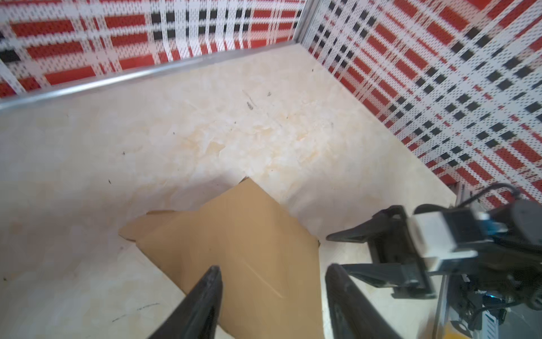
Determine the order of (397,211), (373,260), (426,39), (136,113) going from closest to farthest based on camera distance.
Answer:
(397,211), (373,260), (136,113), (426,39)

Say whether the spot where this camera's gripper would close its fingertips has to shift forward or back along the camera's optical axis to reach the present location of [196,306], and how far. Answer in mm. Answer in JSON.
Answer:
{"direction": "back", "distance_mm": 27}

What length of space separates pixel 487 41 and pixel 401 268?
0.588 meters

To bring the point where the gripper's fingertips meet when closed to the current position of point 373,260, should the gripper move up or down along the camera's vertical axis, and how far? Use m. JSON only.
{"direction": "down", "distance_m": 0.075}

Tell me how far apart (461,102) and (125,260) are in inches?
32.44

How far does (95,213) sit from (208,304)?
0.282 meters

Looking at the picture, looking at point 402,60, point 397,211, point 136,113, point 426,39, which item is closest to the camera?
point 397,211

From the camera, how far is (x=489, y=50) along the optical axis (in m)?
0.461

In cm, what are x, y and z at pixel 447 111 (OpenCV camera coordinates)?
(51.0, -15.6, 56.6)

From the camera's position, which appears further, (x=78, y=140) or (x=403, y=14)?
(x=403, y=14)

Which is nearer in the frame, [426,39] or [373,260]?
[373,260]

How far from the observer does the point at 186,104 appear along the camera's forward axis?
0.394m

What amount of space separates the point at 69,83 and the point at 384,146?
746mm

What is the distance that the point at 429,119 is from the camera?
1.976 ft

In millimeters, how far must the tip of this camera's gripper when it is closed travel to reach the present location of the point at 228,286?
70

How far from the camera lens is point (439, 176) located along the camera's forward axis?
0.660m

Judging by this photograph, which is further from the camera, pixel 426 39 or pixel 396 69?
pixel 396 69

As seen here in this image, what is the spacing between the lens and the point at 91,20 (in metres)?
0.322

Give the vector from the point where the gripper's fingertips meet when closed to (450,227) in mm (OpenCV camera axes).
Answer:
(150, -3, 68)

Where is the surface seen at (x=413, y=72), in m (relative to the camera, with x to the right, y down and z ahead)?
(0.417, -0.267, 0.572)

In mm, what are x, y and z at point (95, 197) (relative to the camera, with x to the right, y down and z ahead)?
(-250, 40, 266)

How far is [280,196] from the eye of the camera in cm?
36.8

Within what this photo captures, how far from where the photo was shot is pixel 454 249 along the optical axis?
0.514 ft

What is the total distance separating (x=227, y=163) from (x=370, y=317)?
0.327 m

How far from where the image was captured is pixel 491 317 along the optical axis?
39.7cm

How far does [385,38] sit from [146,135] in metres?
0.688

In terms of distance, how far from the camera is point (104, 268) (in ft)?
0.772
